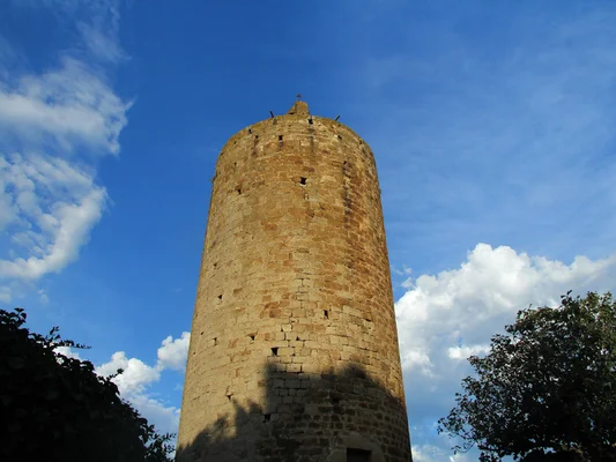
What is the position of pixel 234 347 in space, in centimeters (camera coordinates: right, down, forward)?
(-151, 237, 994)

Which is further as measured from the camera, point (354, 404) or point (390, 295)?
point (390, 295)

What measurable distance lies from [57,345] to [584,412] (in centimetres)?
1571

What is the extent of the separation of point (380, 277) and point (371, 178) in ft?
10.4

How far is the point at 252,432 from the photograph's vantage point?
8.87 m

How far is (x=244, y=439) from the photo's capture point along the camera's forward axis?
29.1ft

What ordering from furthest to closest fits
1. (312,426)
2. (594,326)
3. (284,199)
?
(594,326) → (284,199) → (312,426)

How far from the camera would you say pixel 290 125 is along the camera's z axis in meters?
13.0

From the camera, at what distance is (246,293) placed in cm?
1044

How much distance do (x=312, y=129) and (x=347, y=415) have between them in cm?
722

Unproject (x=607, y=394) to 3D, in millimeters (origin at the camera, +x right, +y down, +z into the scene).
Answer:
(9270, 5065, 15068)

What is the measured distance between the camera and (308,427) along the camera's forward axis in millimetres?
8852

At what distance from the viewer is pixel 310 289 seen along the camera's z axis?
10258 millimetres

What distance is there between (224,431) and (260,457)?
0.97 m

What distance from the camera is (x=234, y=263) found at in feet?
36.6

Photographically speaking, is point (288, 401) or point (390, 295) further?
point (390, 295)

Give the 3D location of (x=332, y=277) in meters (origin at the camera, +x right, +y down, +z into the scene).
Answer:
(0.53, 1.02, 10.60)

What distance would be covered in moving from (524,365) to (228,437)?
1349 centimetres

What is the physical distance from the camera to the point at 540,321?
1876cm

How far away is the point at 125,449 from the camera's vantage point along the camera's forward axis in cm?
774

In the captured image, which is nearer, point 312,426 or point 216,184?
point 312,426

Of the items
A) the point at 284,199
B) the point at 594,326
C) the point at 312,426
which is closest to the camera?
the point at 312,426

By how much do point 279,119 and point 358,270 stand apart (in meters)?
4.78
